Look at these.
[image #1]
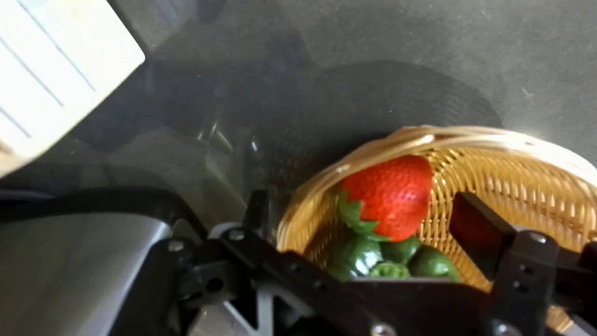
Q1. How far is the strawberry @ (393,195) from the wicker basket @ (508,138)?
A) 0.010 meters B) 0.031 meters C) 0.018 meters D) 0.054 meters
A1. D)

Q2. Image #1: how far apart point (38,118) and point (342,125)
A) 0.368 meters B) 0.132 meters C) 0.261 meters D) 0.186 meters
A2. B)

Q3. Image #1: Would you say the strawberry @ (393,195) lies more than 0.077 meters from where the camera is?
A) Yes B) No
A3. A)

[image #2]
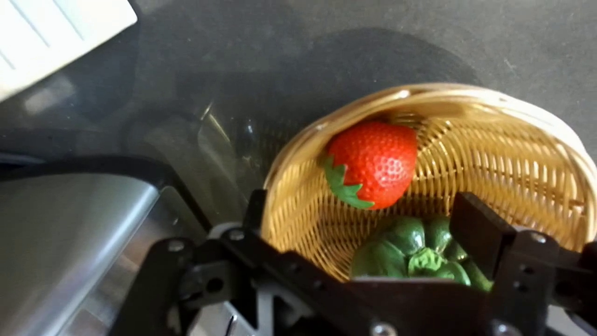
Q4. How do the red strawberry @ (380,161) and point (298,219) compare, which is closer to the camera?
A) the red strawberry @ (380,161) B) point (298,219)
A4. A)

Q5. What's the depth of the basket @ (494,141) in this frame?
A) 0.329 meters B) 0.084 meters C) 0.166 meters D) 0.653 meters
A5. C)

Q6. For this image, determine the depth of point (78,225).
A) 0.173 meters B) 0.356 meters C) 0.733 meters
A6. A)

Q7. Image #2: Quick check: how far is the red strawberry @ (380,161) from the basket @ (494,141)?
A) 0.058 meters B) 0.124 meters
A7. A)

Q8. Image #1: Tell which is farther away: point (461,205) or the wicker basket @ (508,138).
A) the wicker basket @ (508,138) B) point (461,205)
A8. B)

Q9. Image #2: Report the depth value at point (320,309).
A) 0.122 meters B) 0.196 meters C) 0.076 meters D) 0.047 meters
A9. C)

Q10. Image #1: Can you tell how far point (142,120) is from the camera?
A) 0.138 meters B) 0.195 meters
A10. B)

